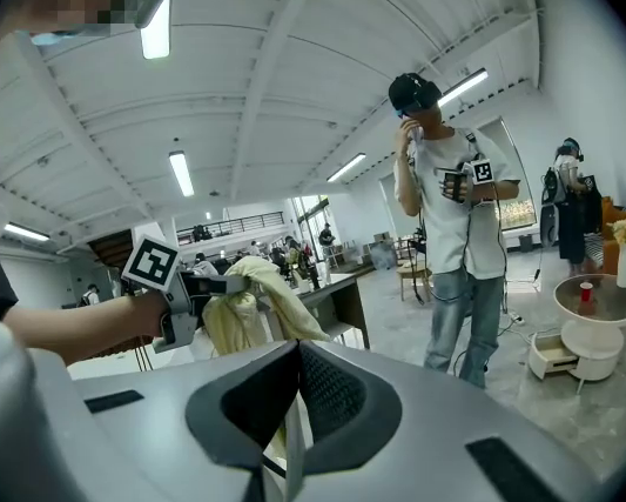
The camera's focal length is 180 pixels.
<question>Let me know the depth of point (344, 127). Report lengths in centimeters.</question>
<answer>252.7 cm</answer>
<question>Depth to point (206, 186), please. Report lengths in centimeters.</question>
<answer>299.7 cm</answer>
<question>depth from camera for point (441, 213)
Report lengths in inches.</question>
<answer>23.1 in</answer>
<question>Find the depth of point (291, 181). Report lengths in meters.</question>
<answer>4.074 m</answer>
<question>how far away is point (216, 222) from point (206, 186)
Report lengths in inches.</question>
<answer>41.6 in</answer>
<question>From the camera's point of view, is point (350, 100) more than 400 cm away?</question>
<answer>no</answer>
